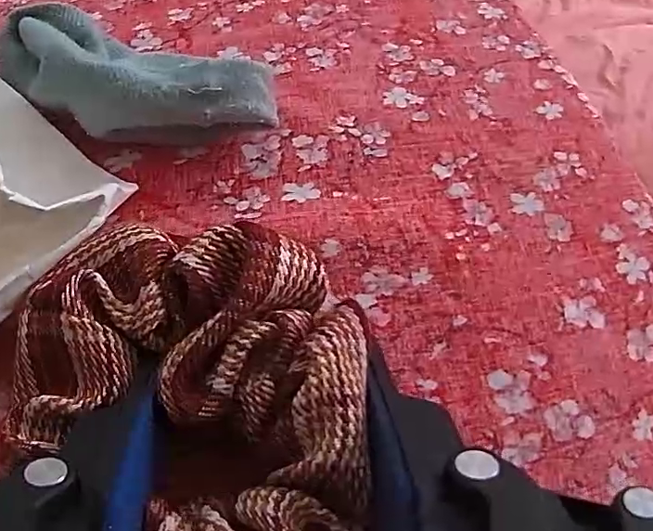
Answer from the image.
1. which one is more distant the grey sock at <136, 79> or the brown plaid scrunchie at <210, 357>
grey sock
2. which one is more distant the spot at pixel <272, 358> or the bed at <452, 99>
bed at <452, 99>
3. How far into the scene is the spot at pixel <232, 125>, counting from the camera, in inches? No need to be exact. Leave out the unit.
6
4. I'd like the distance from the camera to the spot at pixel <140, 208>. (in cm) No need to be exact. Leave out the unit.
15
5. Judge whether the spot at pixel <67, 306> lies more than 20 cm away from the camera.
No
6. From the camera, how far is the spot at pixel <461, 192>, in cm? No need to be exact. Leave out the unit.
16
